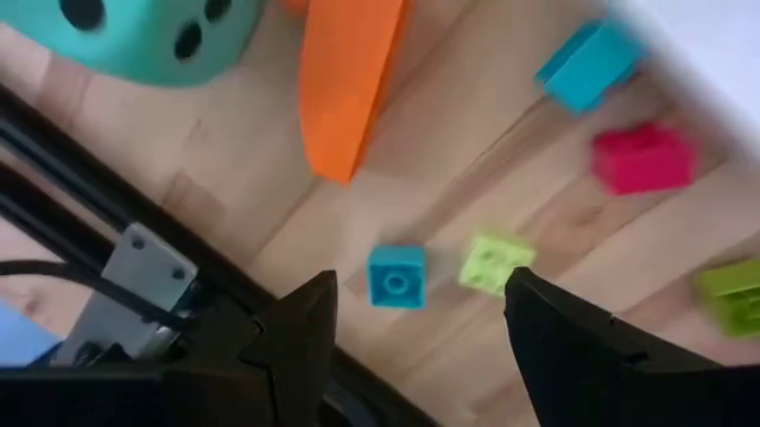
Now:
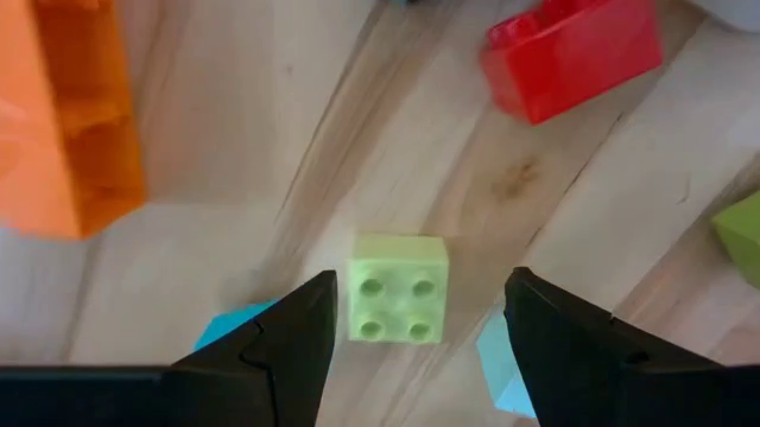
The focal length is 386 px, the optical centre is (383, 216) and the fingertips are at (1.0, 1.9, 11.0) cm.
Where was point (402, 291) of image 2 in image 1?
[503, 263]
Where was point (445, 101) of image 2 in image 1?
[560, 162]
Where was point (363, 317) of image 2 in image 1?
[475, 271]
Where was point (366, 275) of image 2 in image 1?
[486, 247]
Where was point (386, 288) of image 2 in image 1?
[495, 259]
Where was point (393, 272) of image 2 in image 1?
[502, 250]
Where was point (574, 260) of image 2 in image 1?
[604, 274]
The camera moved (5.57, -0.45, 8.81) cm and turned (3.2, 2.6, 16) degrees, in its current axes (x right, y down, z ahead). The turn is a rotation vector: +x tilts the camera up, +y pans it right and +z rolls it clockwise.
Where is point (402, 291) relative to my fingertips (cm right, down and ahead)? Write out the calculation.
In image 1: (503, 263)
Lens distortion: small
Corrected for the turn = (503, 263) rotated by (-3.2, -2.6, -16) degrees = (496, 252)
Disparity in x = 496 - 402 = 94 px
Pixels from centre = 496 - 383 = 113 px
Depth = (focal length * move right - pixels from centre * move ahead) / disparity = (386 * 5.57 - 113 * 8.81) / 94 = (2150.02 - 995.53) / 94 = 1154.49 / 94 = 12.3 cm
Right of the camera = (x - centre x) * depth / focal length = (402 - 383) * 12.3 / 386 = 0.6 cm
Down from the camera = (y - centre y) * depth / focal length = (291 - 216) * 12.3 / 386 = 2.4 cm
From the fingertips = (right, down, depth) - fingertips = (0.6, 2.4, 12.3) - (1.0, 1.9, 11.0) = (-0.4, 0.5, 1.3) cm
Is that point where the fingertips would close? maybe
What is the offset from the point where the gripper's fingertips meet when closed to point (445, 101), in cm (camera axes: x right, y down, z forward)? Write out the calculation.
In image 1: (560, 162)
Lens distortion: small
Corrected for the turn = (560, 162) rotated by (-3.2, -2.6, -16) degrees = (520, 141)
Disparity in x = 520 - 445 = 75 px
Pixels from centre = 520 - 383 = 137 px
Depth = (focal length * move right - pixels from centre * move ahead) / disparity = (386 * 5.57 - 137 * 8.81) / 75 = (2150.02 - 1206.97) / 75 = 943.05 / 75 = 12.6 cm
Right of the camera = (x - centre x) * depth / focal length = (445 - 383) * 12.6 / 386 = 2.0 cm
Down from the camera = (y - centre y) * depth / focal length = (101 - 216) * 12.6 / 386 = -3.8 cm
From the fingertips = (right, down, depth) - fingertips = (2.0, -3.8, 12.6) - (1.0, 1.9, 11.0) = (1.0, -5.7, 1.6) cm
Is that point where the fingertips would close? no
